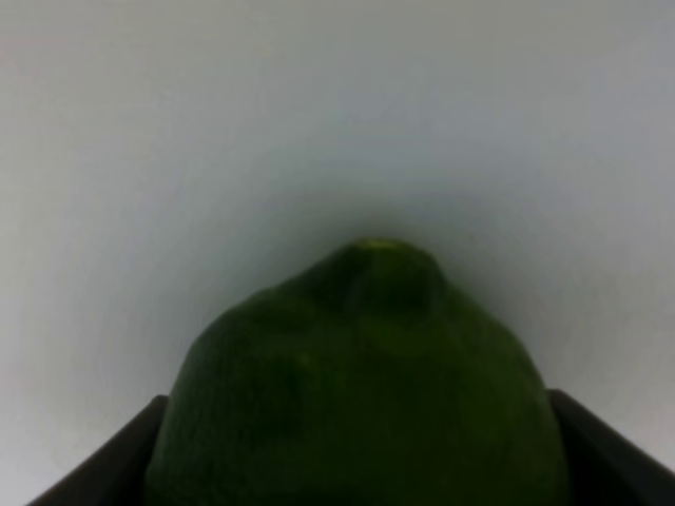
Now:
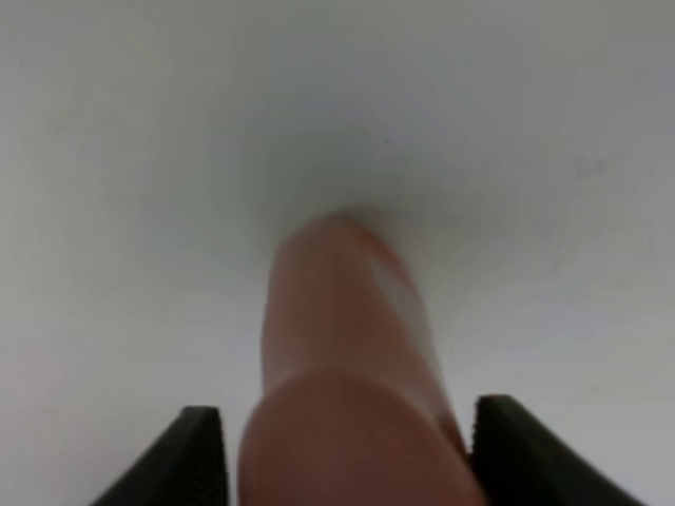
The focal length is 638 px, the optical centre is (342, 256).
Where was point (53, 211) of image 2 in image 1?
[629, 388]
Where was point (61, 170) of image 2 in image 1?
[640, 339]
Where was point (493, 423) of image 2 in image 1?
on the gripper
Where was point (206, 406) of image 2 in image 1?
on the gripper
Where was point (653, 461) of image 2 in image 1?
out of view
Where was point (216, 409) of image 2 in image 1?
on the gripper
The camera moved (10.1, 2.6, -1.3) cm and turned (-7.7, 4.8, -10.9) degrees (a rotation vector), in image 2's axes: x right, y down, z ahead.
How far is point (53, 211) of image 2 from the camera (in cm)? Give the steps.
Same point in image 1: (629, 388)
Lens distortion: small
Without the rotation = (629, 388) rotated by (7.7, -4.8, 10.9) degrees = (541, 342)
Disparity in x = 541 - 53 = 488 px
Pixels from centre = 541 - 342 = 199 px
Depth = (focal length · move right - pixels from centre · move ahead) / disparity = (638 · 10.1 - 199 · (-1.3)) / 488 = (6443.8 - (-258.7)) / 488 = 6702.5 / 488 = 13.7 cm
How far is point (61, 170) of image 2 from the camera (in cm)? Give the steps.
Same point in image 1: (640, 339)
Lens distortion: small
Without the rotation = (640, 339) rotated by (7.7, -4.8, 10.9) degrees = (562, 299)
Disparity in x = 562 - 61 = 501 px
Pixels from centre = 562 - 342 = 220 px
Depth = (focal length · move right - pixels from centre · move ahead) / disparity = (638 · 10.1 - 220 · (-1.3)) / 501 = (6443.8 - (-286)) / 501 = 6729.8 / 501 = 13.4 cm
